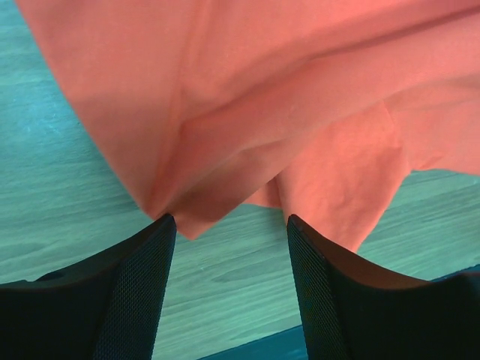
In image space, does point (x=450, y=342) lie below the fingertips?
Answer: Yes
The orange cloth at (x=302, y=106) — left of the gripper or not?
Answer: No
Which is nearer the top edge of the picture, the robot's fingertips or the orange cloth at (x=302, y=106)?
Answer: The orange cloth at (x=302, y=106)
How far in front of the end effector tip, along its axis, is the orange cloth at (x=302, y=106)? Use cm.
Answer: 2.8
